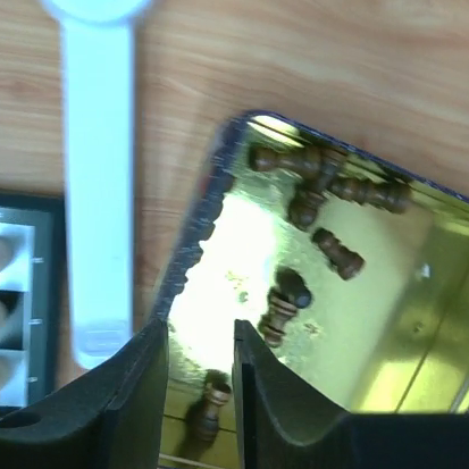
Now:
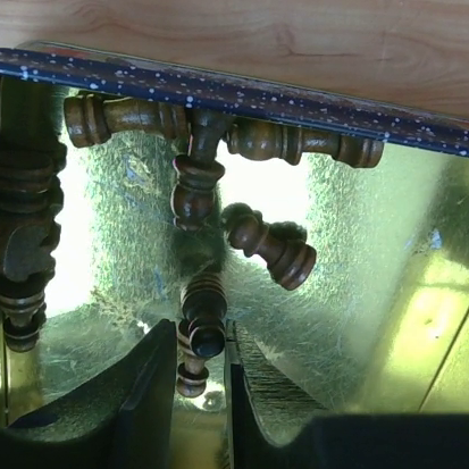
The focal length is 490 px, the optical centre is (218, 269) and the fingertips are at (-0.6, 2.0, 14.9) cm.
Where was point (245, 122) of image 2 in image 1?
[344, 175]
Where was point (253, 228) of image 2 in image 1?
[332, 239]
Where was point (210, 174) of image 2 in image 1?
[321, 198]
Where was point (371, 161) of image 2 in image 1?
[402, 211]
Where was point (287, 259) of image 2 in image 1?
[348, 260]
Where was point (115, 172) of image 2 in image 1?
[261, 193]
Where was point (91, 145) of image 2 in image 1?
[262, 173]
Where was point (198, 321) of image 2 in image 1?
[291, 287]
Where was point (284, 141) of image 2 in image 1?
[362, 190]
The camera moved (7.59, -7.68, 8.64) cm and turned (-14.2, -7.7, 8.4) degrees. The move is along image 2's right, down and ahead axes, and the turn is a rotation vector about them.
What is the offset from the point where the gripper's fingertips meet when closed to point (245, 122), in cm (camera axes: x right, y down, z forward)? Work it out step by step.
Match in image 1: (344, 175)
Lens distortion: small
With the camera's turn undone = (344, 175) rotated by (14.2, 7.7, -8.4) degrees = (405, 6)
Disparity in x = 405 − 245 = 160 px
Pixels from centre = 405 − 218 = 187 px
Depth = (focal length × move right − pixels from centre × move ahead) ÷ disparity = (490 × 7.59 − 187 × 8.64) ÷ 160 = (3719.1 − 1615.68) ÷ 160 = 2103.42 ÷ 160 = 13.1 cm
Right of the camera = (x − centre x) × depth ÷ focal length = (245 − 218) × 13.1 ÷ 490 = 0.7 cm
Down from the camera = (y − centre y) × depth ÷ focal length = (122 − 269) × 13.1 ÷ 490 = -3.9 cm
From the fingertips = (right, down, depth) − fingertips = (0.7, -3.9, 13.1) − (-0.6, 2.0, 14.9) = (1.3, -5.9, -1.8) cm
Between the fingers? no
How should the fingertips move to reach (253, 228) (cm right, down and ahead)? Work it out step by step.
Match in image 1: (332, 239)
Lens distortion: small
With the camera's turn undone = (332, 239) rotated by (14.2, 7.7, -8.4) degrees = (397, 85)
Disparity in x = 397 − 253 = 144 px
Pixels from centre = 397 − 218 = 179 px
Depth = (focal length × move right − pixels from centre × move ahead) ÷ disparity = (490 × 7.59 − 179 × 8.64) ÷ 144 = (3719.1 − 1546.56) ÷ 144 = 2172.54 ÷ 144 = 15.1 cm
Right of the camera = (x − centre x) × depth ÷ focal length = (253 − 218) × 15.1 ÷ 490 = 1.1 cm
Down from the camera = (y − centre y) × depth ÷ focal length = (228 − 269) × 15.1 ÷ 490 = -1.3 cm
From the fingertips = (right, down, depth) − fingertips = (1.1, -1.3, 15.1) − (-0.6, 2.0, 14.9) = (1.7, -3.3, 0.2) cm
Between the fingers? no
